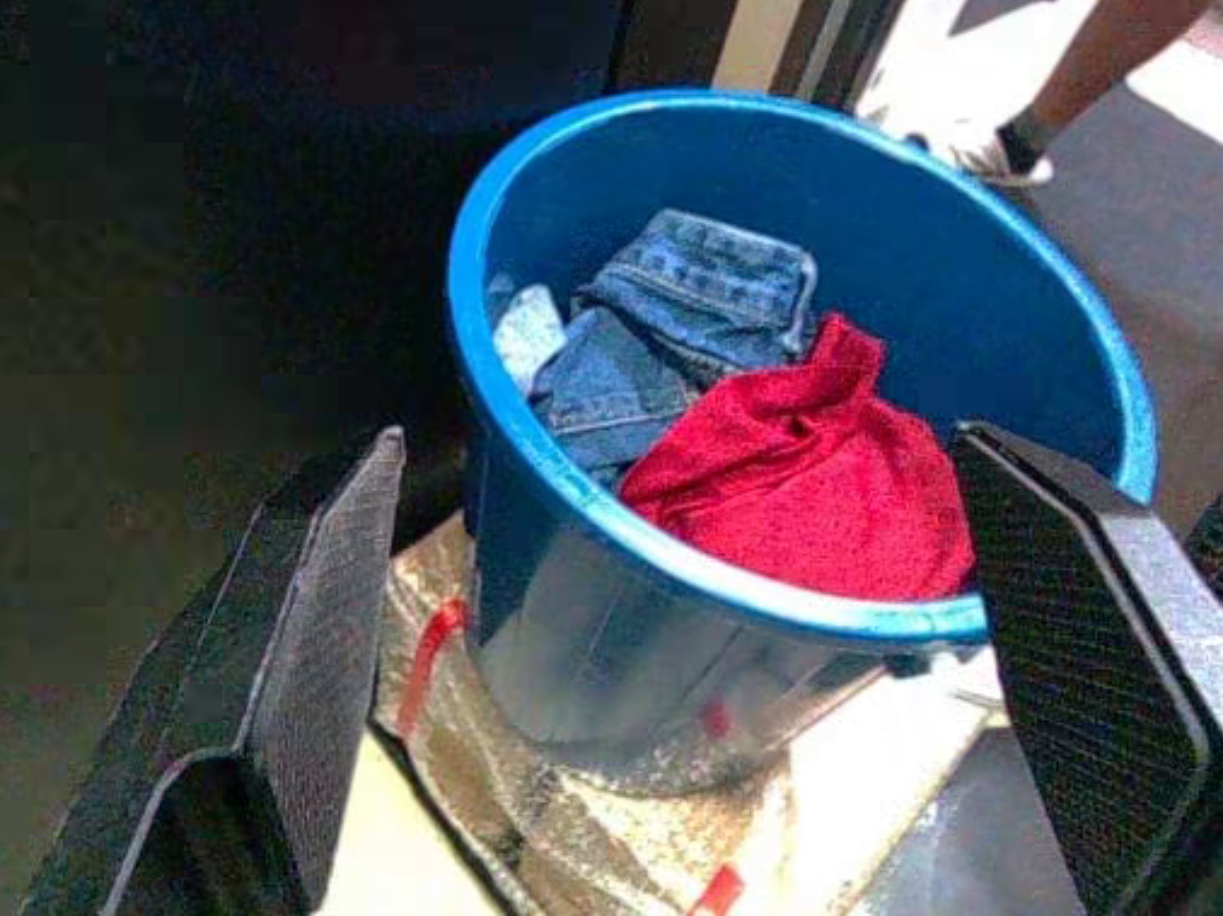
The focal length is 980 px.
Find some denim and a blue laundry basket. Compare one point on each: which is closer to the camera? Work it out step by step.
Denim: at (702, 300), depth ~ 50.2 cm
Blue laundry basket: at (658, 663), depth ~ 38.2 cm
Depths: 38.2 < 50.2
Closer to the camera: blue laundry basket
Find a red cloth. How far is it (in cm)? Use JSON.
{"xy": [793, 474], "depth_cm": 49.1}
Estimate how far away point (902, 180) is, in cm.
50.7
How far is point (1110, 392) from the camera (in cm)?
41.7
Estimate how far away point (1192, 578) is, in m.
0.081
